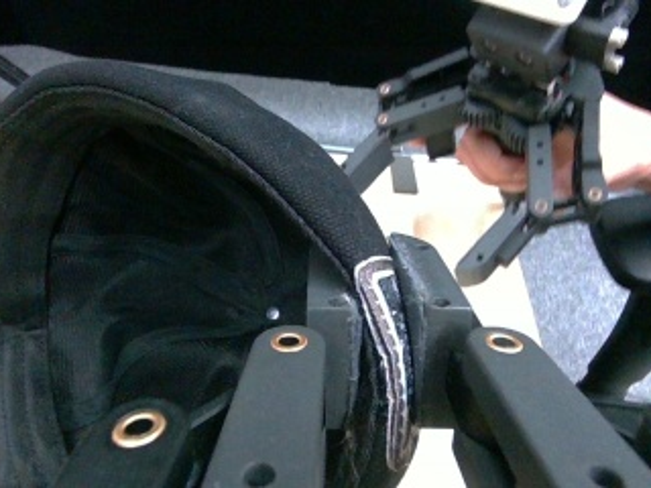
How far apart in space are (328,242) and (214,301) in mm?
105

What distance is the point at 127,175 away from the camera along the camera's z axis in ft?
0.544

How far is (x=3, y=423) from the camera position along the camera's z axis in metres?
0.157

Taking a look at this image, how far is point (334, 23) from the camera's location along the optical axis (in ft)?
4.330

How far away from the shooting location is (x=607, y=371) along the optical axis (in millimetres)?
484

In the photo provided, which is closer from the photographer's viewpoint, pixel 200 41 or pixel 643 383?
pixel 643 383

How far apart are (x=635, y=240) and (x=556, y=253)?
92.7 cm

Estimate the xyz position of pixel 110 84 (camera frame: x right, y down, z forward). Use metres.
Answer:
(-0.046, -0.034, 0.094)

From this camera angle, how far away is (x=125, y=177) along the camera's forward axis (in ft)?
0.545

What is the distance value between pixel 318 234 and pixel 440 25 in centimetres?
143.4

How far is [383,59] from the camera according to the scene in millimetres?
1411

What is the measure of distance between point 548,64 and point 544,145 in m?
0.036

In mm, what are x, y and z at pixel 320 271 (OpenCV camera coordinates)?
(-1, 5, 88)

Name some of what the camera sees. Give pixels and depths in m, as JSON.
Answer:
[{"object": "cap", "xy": [153, 222], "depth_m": 0.173}]

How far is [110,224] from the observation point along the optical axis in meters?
0.173

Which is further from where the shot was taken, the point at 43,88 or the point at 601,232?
the point at 601,232

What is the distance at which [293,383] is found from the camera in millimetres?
62

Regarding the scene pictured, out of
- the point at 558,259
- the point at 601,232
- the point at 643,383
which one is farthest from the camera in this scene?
the point at 558,259
